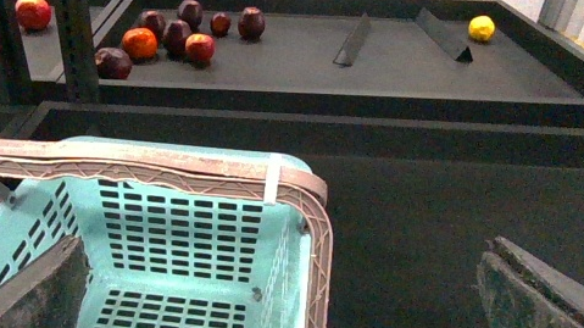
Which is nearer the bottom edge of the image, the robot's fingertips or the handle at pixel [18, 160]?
The robot's fingertips
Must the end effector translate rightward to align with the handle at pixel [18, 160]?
No
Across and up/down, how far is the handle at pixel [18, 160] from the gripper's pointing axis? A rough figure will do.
Left: 0.16 m / down: 0.10 m
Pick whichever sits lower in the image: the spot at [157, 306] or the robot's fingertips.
The spot at [157, 306]
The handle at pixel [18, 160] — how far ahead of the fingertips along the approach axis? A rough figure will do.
0.20 m
